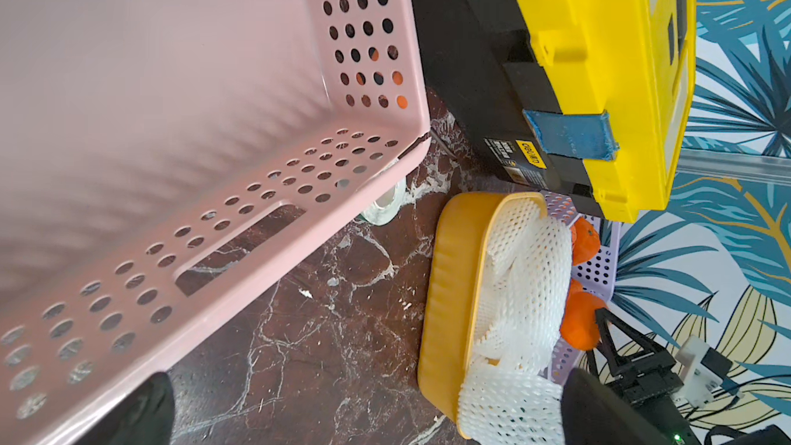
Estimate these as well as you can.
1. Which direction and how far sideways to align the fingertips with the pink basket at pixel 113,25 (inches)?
The left/right gap between the gripper fingers and the pink basket at pixel 113,25 measures 4.8 inches to the left.
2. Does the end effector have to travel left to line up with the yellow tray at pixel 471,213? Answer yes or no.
no
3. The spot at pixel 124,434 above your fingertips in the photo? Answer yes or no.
No.
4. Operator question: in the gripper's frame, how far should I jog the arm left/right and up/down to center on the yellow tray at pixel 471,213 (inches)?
The alignment correction needed for the yellow tray at pixel 471,213 in the gripper's own frame is 4.1 inches to the right and 5.1 inches down.
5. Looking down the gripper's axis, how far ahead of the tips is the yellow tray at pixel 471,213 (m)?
Along the tool axis, the yellow tray at pixel 471,213 sits beyond the tool tip by 0.267 metres.
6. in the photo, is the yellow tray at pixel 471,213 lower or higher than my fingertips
In the photo, the yellow tray at pixel 471,213 appears higher than the fingertips.
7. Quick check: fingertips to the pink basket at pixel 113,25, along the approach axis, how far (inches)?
The fingertips would come level with the pink basket at pixel 113,25 after a forward move of 5.3 inches.
